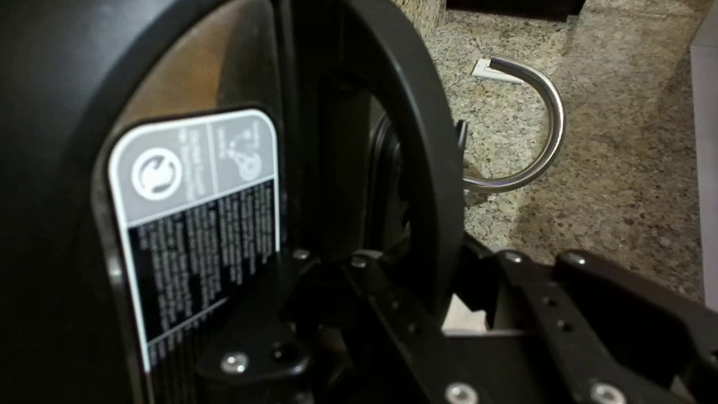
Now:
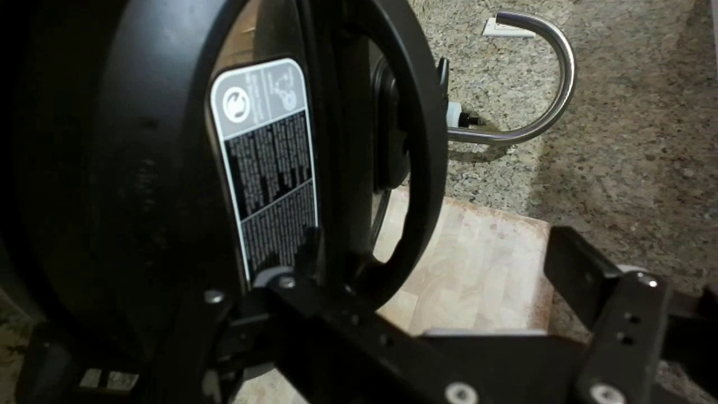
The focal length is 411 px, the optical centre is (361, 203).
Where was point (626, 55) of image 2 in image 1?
[609, 114]
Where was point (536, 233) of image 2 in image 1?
hidden
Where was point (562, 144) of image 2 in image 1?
[543, 197]
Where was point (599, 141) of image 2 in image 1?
[579, 198]
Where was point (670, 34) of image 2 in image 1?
[652, 99]
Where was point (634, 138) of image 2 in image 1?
[614, 199]
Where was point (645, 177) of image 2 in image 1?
[623, 241]
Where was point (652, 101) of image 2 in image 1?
[633, 164]
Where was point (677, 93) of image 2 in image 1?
[657, 159]
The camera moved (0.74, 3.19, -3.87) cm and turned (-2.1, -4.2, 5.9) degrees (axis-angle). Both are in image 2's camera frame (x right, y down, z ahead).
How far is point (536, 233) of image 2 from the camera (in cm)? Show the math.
In image 1: hidden, so can't triangulate
Estimated depth ≈ 57.2 cm
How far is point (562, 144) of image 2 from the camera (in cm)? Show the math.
In image 1: (543, 197)
Lens distortion: small
With the camera's turn undone = (543, 197) rotated by (2.1, 4.2, -5.9) degrees = (578, 160)
Disparity in x = 578 − 562 = 16 px
Pixels from centre = 578 − 361 = 217 px
Depth = (focal length × move right − pixels from centre × move ahead) / disparity = (411 × 0.74 − 217 × (-3.87)) / 16 = (304.14 − (-839.79)) / 16 = 1143.93 / 16 = 71.5 cm
